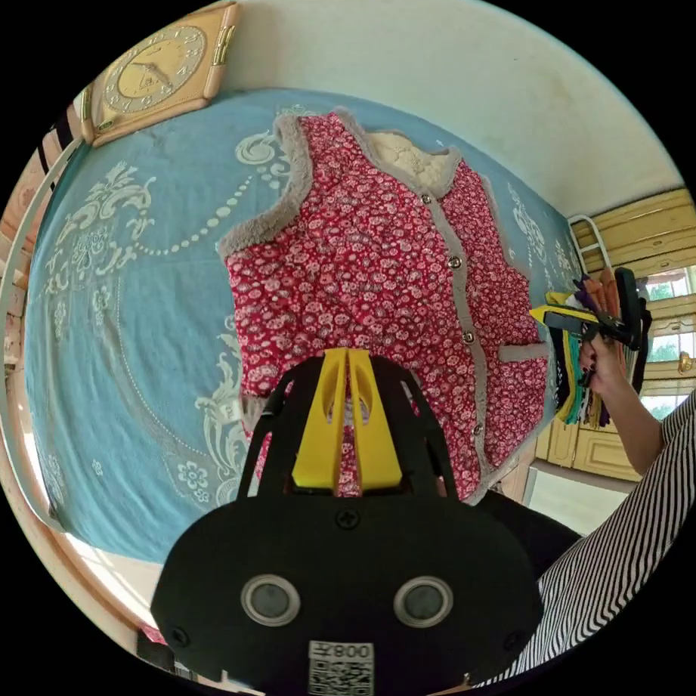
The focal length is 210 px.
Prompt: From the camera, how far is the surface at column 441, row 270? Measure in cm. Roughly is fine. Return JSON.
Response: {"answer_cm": 25}

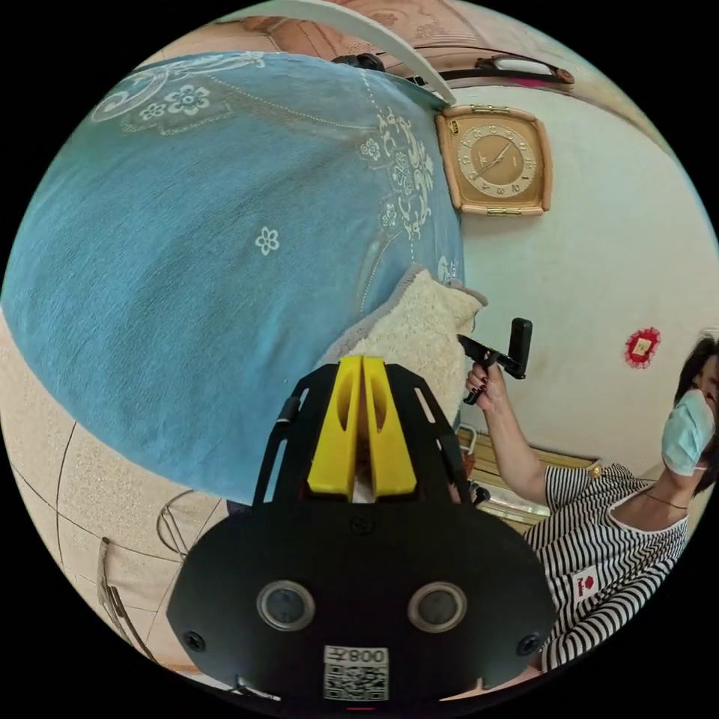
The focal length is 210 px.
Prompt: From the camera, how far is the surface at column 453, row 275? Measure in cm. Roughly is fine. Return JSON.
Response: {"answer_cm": 56}

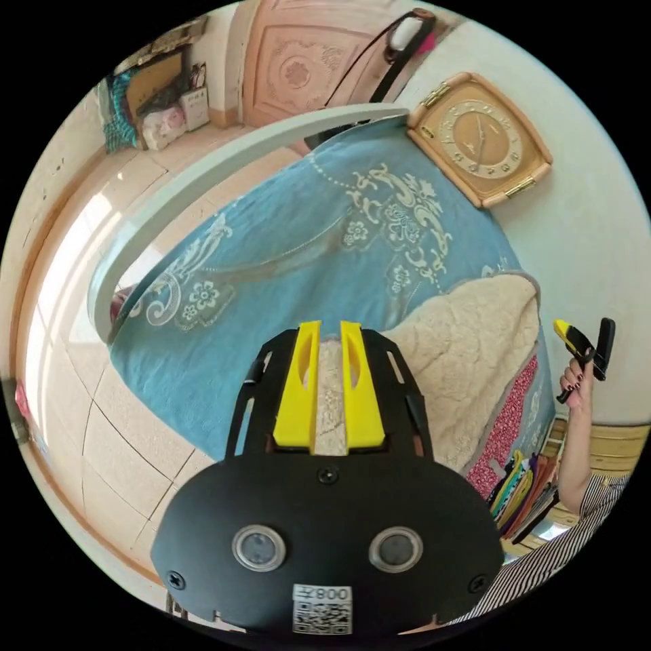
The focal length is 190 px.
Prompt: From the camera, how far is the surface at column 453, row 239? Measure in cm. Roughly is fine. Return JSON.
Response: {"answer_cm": 31}

